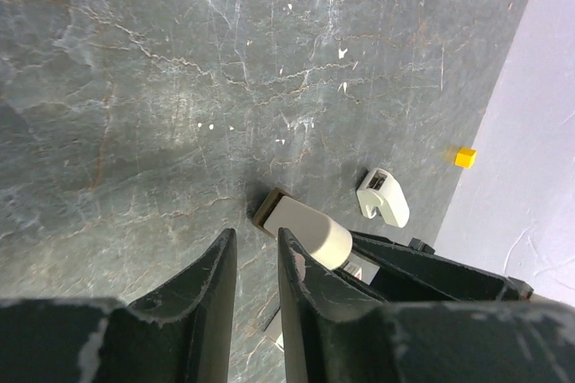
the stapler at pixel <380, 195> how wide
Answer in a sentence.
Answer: I'd say 4.3 cm.
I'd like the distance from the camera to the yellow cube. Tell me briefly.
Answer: 61.0 cm or so.
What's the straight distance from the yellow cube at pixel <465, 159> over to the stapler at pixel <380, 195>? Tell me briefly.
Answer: Just about 40.0 cm.
